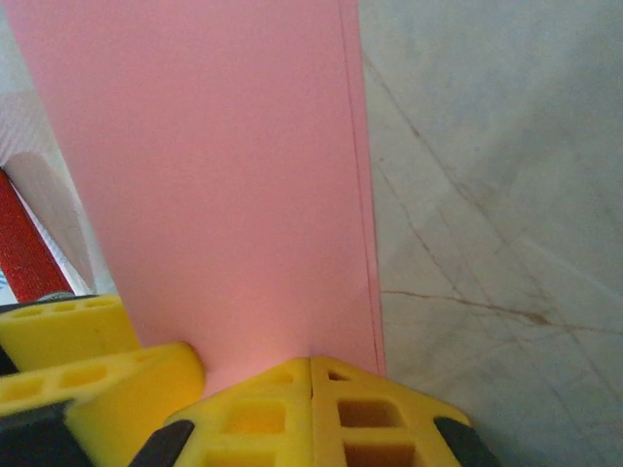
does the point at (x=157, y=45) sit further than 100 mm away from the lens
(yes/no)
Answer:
no
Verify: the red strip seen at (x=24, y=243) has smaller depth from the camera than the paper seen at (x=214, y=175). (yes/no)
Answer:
no
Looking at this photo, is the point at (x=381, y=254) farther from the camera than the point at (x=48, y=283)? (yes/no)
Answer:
no
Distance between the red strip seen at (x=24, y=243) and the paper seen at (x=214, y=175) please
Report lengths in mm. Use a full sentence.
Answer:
The estimated distance from the paper seen at (x=214, y=175) to the red strip seen at (x=24, y=243) is 348 mm.
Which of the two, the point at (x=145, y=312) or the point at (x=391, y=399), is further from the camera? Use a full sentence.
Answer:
Of the point at (x=145, y=312) and the point at (x=391, y=399), the one sitting further away is the point at (x=145, y=312).
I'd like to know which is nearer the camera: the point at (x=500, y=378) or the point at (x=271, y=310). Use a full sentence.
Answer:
Out of the point at (x=500, y=378) and the point at (x=271, y=310), closest to the camera is the point at (x=500, y=378).
